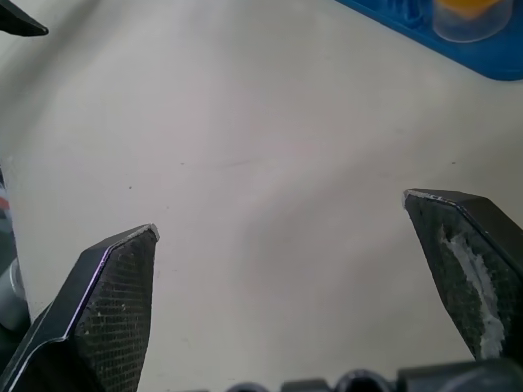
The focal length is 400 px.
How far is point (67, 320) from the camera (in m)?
0.061
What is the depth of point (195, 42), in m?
0.227
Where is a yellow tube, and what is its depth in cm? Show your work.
Location: (472, 1)
Edge pixels: (433, 1), (511, 13)
Size in the image = sqrt((511 - 433)^2 + (13 - 1)^2) = 79 px
Physical size ≈ 2.7 cm
Distance from the camera = focal length * physical size / size in the image = 400 * 2.7 / 79 = 13.7 cm
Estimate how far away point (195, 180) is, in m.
0.183
